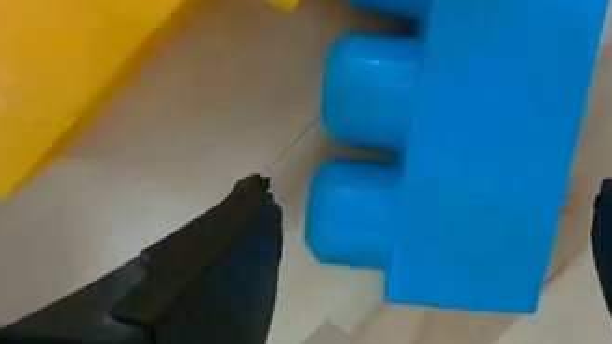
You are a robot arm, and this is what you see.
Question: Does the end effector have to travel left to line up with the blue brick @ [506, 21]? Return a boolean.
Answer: false

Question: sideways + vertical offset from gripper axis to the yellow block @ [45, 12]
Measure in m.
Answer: left: 0.078 meters / up: 0.031 meters

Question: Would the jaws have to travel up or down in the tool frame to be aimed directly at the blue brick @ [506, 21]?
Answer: up

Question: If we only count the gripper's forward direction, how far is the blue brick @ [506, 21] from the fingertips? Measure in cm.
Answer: approx. 2.8 centimeters

